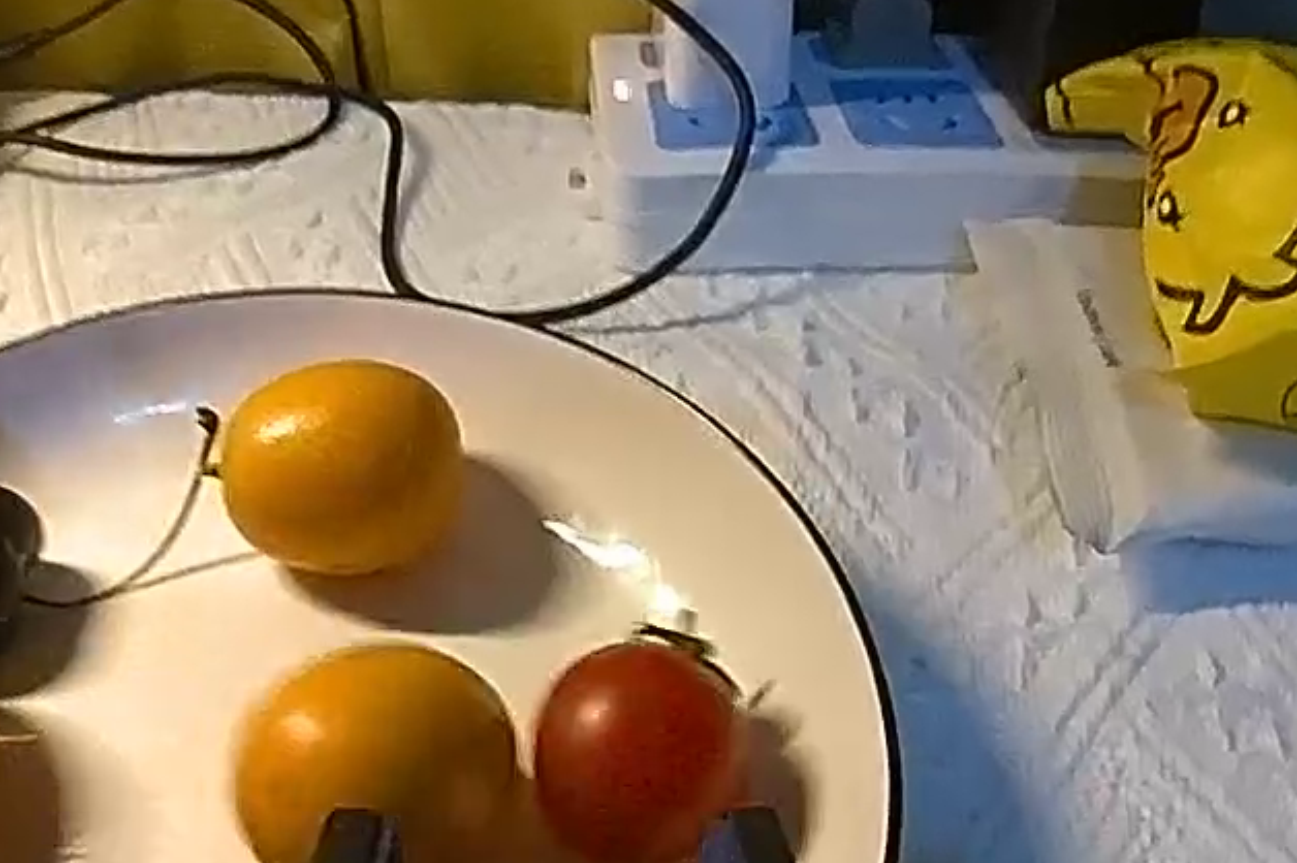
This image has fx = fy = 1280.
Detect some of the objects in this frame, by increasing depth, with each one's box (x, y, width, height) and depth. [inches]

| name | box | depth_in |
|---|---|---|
| small orange fruit | [217, 359, 248, 219] | 7.0 |
| white power strip | [591, 33, 551, 237] | 9.8 |

